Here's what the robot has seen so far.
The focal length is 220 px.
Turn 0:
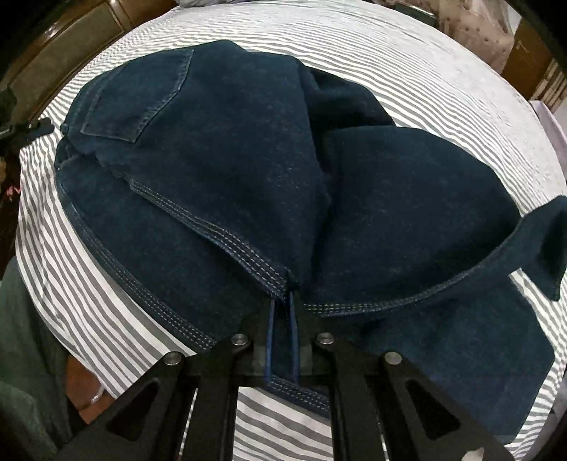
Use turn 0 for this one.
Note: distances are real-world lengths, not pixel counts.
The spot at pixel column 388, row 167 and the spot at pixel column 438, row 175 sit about 4.9 centimetres from each other.
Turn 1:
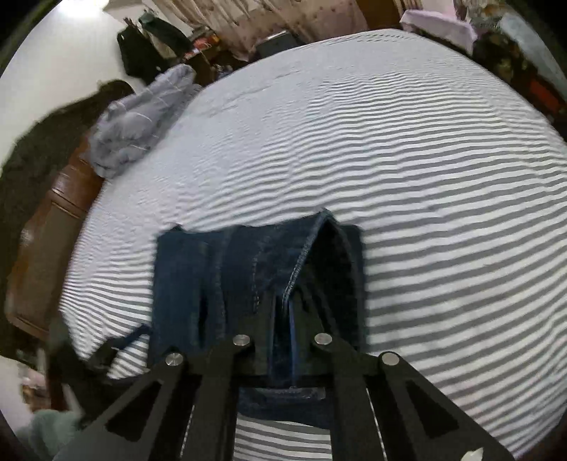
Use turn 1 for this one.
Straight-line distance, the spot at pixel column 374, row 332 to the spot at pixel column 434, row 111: 42.7 centimetres.
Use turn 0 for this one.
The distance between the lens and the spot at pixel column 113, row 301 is 15.0 centimetres.
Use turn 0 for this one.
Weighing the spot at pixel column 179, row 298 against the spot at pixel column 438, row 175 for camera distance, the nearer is the spot at pixel column 179, row 298.
